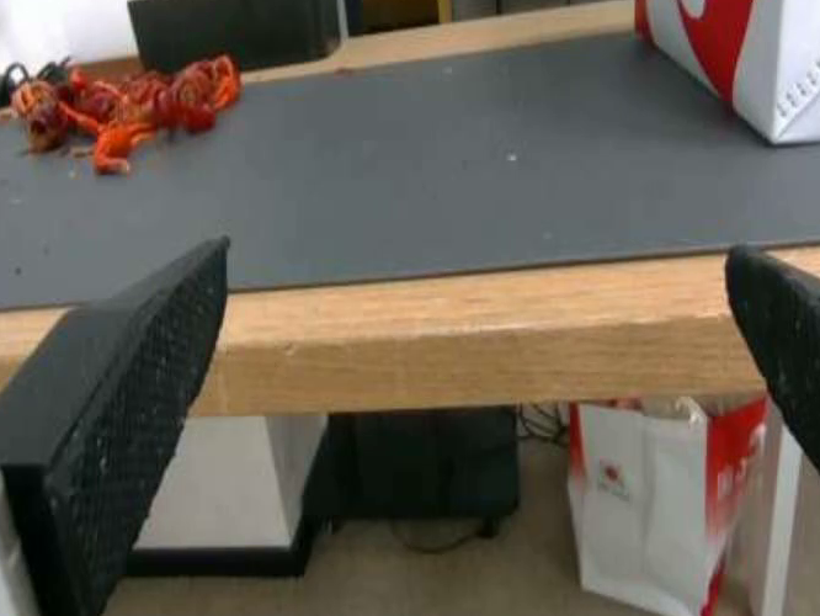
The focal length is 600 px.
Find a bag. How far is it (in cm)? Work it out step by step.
Position in the image: (658, 471)
Edges: (572, 507), (736, 513)
Apparent span = sqrt((736 - 572)**2 + (513 - 507)**2) = 164 px
True span ~ 25.0 cm
Depth = focal length * true span / apparent span = 600 * 25.0 / 164 = 91.5 cm
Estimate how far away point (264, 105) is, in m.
0.516
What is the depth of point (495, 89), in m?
0.449
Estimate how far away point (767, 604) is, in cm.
90.2
